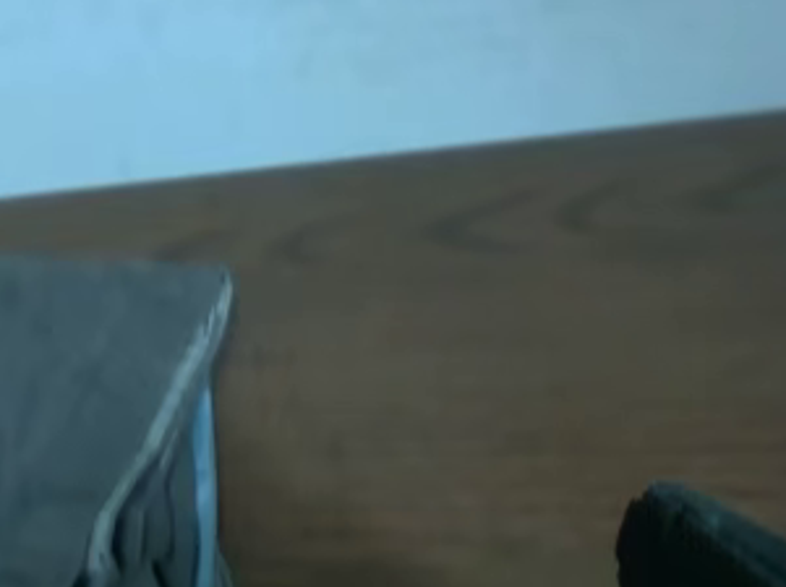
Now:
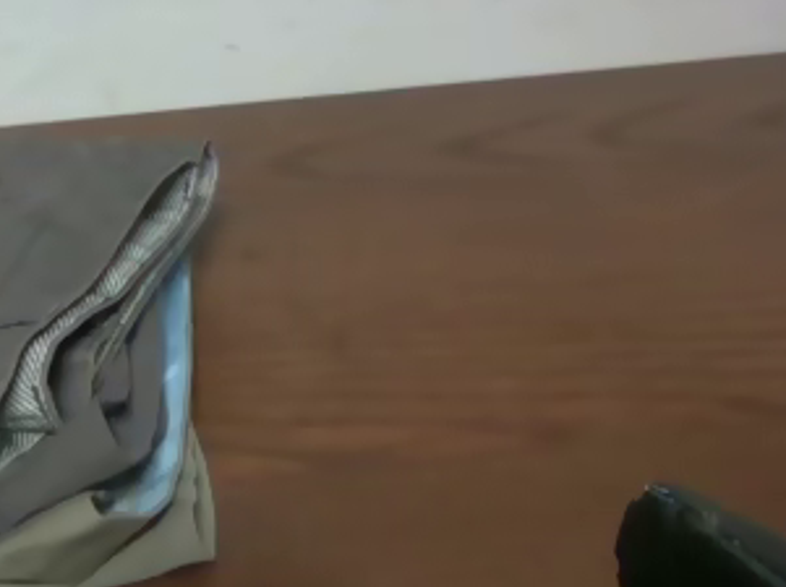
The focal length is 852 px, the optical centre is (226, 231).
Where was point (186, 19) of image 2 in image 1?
[195, 100]
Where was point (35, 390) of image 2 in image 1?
[101, 555]
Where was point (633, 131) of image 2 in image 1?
[598, 211]
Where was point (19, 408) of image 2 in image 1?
[90, 573]
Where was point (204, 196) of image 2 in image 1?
[221, 317]
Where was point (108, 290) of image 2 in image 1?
[150, 445]
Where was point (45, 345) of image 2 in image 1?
[107, 516]
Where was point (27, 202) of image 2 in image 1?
[75, 356]
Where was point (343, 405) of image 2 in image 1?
[339, 517]
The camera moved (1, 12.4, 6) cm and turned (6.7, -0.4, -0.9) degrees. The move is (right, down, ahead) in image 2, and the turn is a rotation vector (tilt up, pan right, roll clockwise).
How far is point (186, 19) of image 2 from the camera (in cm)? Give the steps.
In image 1: (195, 100)
Lens distortion: small
With the camera's turn undone = (195, 100) rotated by (-6.7, 0.4, 0.9) degrees = (203, 200)
Shift in y = 200 - 19 = 181 px
Pixels from centre = 200 - 231 = -31 px
Depth = (focal length * move down - pixels from centre * move ahead) / shift = (852 * 12.4 - (-31) * 6) / 181 = (10564.8 - (-186)) / 181 = 10750.8 / 181 = 59.4 cm
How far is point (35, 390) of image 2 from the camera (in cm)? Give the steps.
In image 1: (101, 555)
Lens distortion: small
With the camera's turn undone = (101, 555) rotated by (-6.7, 0.4, 0.9) degrees = (94, 672)
Shift in y = 672 - 390 = 282 px
Pixels from centre = 672 - 231 = 441 px
Depth = (focal length * move down - pixels from centre * move ahead) / shift = (852 * 12.4 - 441 * 6) / 282 = (10564.8 - 2646) / 282 = 7918.8 / 282 = 28.1 cm
